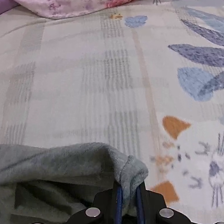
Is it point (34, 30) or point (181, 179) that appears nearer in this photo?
point (181, 179)

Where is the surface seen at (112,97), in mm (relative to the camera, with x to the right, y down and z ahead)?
(1, -26, 339)

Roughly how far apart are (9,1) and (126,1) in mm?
435

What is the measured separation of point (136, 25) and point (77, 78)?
0.215 meters

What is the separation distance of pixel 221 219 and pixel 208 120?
0.611 ft

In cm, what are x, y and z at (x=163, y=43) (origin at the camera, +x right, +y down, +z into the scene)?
(11.7, -16.4, 40.0)

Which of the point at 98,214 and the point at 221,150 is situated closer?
the point at 98,214

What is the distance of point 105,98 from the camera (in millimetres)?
339

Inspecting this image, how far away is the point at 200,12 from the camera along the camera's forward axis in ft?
1.496

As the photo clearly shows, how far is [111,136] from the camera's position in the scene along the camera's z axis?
1.010 ft

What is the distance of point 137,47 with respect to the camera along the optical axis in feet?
1.305

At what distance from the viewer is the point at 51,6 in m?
0.469

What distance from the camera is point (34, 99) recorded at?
353 millimetres

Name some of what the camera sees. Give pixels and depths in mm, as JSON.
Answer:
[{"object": "bed", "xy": [74, 82], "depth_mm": 364}]

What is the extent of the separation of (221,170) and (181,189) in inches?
3.30

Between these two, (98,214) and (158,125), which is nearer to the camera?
(98,214)

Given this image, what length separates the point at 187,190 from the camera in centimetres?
26.3

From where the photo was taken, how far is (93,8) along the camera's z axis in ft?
1.502
